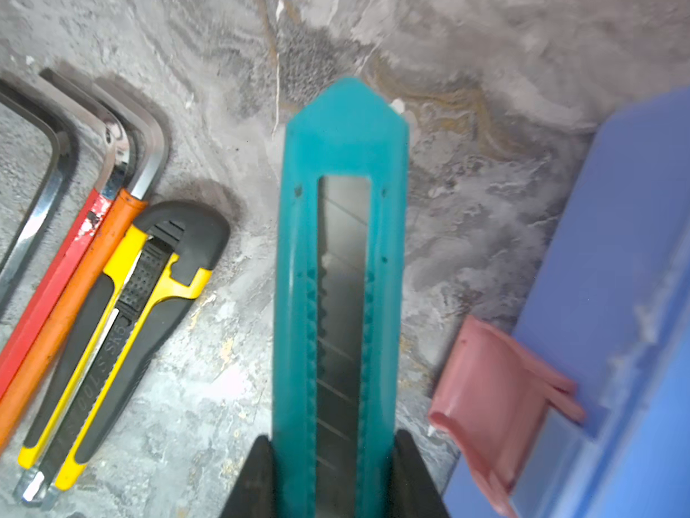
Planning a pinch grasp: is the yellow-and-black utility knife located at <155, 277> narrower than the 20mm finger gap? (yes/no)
No
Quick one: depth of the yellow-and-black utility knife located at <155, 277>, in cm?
I'd say 15.4cm.
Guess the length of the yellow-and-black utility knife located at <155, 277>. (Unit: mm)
About 161mm.
